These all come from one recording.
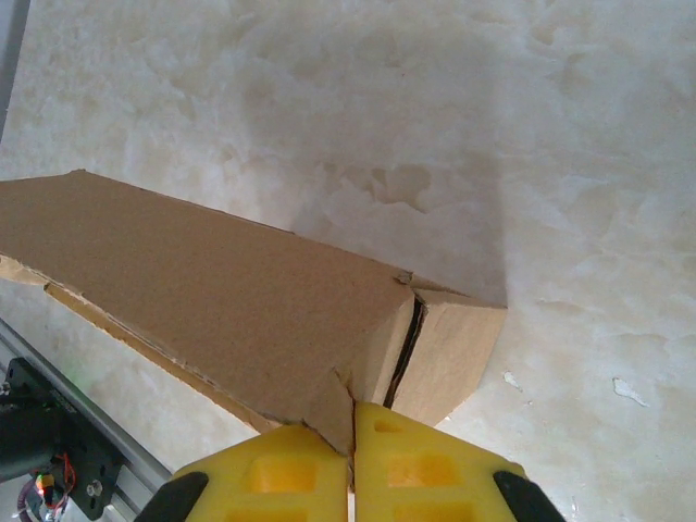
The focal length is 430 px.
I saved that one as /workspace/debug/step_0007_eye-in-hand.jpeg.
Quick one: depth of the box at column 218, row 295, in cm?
10.7 cm

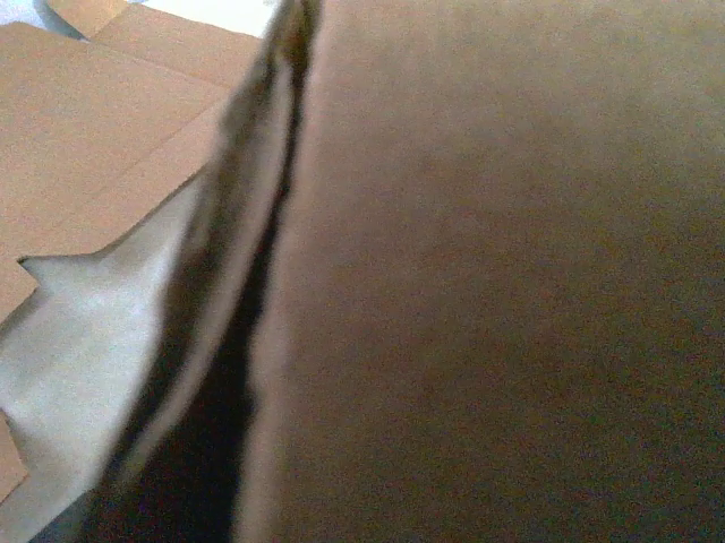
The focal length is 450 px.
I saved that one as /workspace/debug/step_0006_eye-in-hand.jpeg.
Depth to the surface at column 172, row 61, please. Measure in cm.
30.1 cm

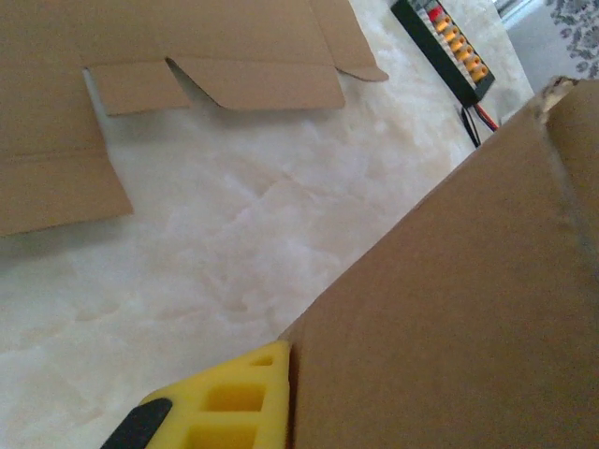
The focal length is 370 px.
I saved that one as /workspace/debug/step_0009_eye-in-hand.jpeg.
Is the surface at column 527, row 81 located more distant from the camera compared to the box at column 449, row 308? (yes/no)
yes

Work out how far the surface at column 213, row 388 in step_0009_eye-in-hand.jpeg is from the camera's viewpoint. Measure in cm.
7.0 cm

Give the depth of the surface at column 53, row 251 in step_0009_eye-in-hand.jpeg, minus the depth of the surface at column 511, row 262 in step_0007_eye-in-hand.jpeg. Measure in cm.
-5.5 cm

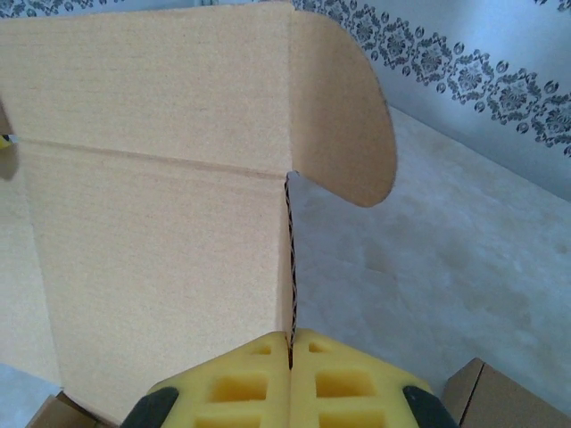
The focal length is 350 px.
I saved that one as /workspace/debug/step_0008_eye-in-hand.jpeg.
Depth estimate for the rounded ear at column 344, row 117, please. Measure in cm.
8.7 cm

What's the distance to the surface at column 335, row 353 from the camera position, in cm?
7.7 cm

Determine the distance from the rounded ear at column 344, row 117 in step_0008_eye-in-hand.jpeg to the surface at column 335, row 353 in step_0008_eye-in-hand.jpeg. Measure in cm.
5.6 cm

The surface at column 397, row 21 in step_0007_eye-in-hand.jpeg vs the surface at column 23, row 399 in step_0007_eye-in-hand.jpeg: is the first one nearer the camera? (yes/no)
yes

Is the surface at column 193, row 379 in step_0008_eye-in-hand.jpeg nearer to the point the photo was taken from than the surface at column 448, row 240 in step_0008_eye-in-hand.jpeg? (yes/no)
yes

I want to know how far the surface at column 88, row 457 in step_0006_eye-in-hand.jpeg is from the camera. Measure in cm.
16.2 cm

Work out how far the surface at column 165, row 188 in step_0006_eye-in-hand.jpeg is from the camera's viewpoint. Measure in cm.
23.5 cm

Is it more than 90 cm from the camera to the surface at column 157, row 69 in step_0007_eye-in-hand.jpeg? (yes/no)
no

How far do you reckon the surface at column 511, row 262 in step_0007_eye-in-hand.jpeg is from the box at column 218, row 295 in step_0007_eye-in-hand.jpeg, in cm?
17.4 cm

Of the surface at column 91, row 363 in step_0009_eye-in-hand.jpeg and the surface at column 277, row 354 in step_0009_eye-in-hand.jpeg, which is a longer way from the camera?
the surface at column 91, row 363 in step_0009_eye-in-hand.jpeg

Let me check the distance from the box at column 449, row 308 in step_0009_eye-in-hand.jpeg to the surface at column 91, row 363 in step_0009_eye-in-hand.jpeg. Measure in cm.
17.5 cm

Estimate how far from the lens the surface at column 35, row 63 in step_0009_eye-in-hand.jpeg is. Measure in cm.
19.6 cm

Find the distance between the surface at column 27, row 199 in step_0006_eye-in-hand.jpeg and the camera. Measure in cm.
23.8 cm

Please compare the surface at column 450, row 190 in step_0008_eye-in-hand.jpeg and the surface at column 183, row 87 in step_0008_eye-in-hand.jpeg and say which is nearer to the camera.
the surface at column 183, row 87 in step_0008_eye-in-hand.jpeg

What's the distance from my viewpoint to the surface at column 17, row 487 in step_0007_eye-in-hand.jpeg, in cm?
45.7 cm

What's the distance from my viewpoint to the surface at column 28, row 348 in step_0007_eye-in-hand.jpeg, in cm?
46.7 cm

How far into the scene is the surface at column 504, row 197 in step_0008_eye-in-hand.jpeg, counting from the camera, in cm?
42.0 cm

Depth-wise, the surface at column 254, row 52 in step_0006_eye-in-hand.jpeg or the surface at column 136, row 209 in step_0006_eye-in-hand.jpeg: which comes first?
the surface at column 136, row 209 in step_0006_eye-in-hand.jpeg

